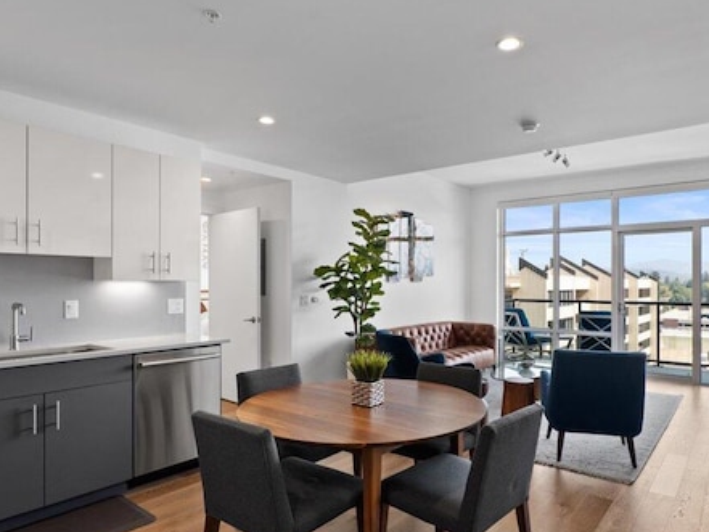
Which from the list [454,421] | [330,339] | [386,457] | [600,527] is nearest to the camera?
[454,421]

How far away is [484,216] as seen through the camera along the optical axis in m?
7.85

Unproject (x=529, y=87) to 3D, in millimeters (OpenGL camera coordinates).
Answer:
(1020, 1028, -2854)

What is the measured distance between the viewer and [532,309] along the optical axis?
7.38 metres

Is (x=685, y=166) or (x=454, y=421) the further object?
(x=685, y=166)

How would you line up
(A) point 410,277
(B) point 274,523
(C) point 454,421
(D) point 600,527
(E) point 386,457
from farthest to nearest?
(A) point 410,277
(E) point 386,457
(D) point 600,527
(C) point 454,421
(B) point 274,523

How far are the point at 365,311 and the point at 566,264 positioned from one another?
3.61 meters

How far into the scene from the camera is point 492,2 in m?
2.03

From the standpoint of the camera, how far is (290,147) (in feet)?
13.9

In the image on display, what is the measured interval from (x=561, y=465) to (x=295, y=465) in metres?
2.06

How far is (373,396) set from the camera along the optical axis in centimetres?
238

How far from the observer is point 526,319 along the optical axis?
7.44m

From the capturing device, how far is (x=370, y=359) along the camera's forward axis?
244 cm

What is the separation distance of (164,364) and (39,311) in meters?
0.82

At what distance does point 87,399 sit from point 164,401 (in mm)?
470

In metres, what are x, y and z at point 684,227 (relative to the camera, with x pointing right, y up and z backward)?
(4.26, 0.50, -6.07)

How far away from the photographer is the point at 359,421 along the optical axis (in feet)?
6.91

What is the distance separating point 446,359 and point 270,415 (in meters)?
3.62

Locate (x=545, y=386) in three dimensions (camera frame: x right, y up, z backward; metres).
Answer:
(1.48, -0.93, -3.66)

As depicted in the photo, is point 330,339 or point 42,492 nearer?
point 42,492

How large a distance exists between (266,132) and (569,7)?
2.40 metres

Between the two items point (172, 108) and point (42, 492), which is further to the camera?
point (172, 108)

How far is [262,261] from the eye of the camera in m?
5.38
